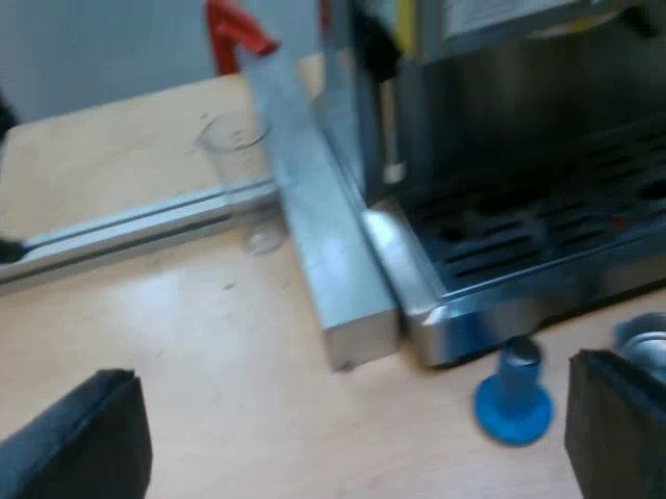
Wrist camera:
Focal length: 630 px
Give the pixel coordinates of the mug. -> can't see any mug
Using depth, how far is the spot at pixel (x=33, y=134) from the blue tamper at pixel (x=513, y=401)? -> ~619 mm
Could you estimate how far the spot at pixel (x=581, y=163) is from the camera? -> ~493 mm
How far away does the spot at pixel (x=369, y=296) sit from the point where this was shot? -> ~435 mm
